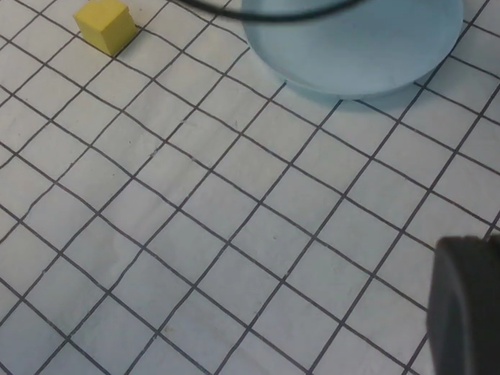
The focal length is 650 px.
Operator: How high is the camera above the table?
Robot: Roughly 44.9 centimeters
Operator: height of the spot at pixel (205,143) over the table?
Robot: Roughly 0.0 centimeters
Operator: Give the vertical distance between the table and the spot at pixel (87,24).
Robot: Roughly 3.6 centimeters
